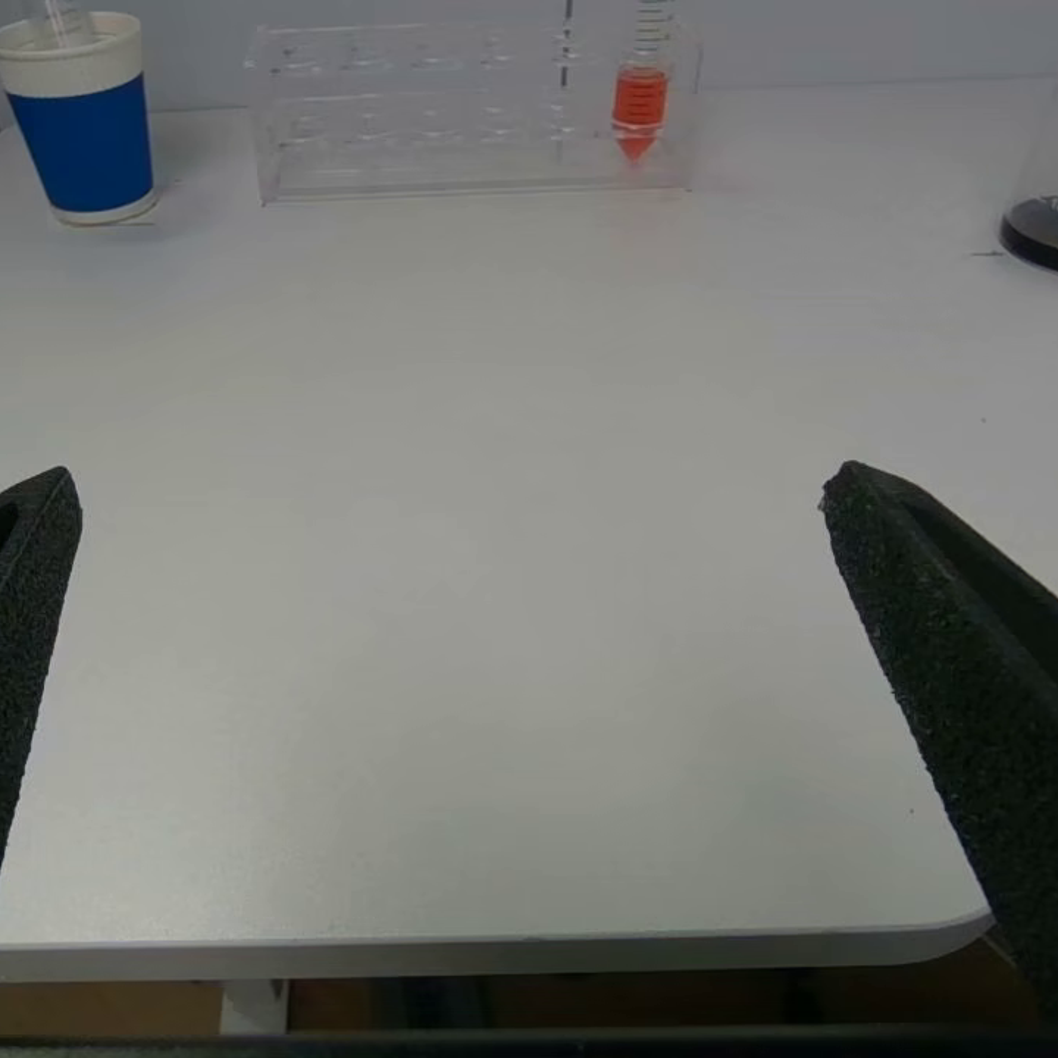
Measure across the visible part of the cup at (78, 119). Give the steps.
Actual size: about 6.5 cm
Endpoints: (20, 125), (145, 114)
Size in the image = sqrt((145 - 20)^2 + (125 - 114)^2) = 125 px
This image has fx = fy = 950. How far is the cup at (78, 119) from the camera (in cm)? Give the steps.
Distance from the camera = focal length * actual size / size in the image = 950 * 6.5 / 125 = 49.4 cm
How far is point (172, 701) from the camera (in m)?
0.275
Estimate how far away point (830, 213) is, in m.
0.494
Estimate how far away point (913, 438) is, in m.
0.347
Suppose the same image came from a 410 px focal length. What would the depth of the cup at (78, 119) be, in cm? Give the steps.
Distance from the camera = focal length * actual size / size in the image = 410 * 6.5 / 125 = 21.3 cm
